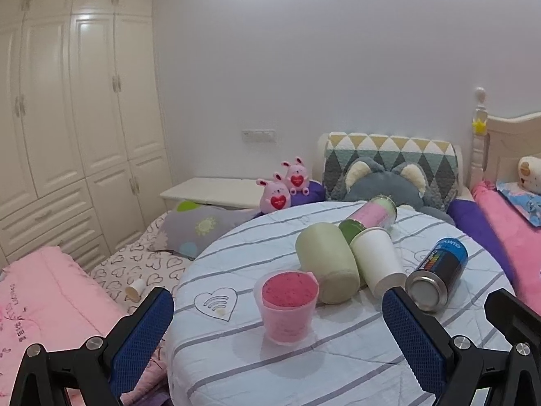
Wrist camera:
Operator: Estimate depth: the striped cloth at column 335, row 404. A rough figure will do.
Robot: 0.19m
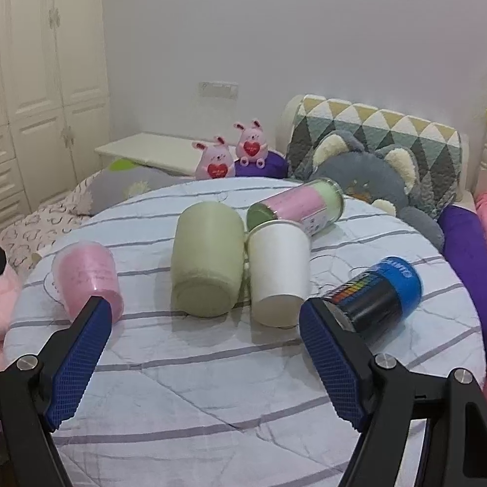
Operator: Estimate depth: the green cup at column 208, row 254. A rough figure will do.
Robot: 0.28m
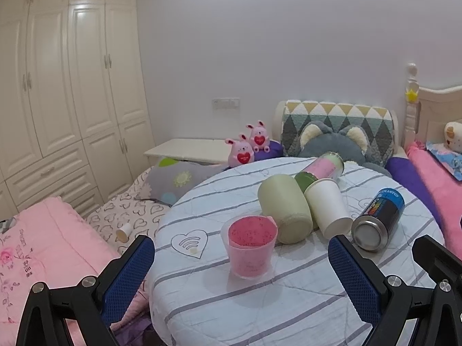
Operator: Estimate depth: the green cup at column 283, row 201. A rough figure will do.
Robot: 0.32m
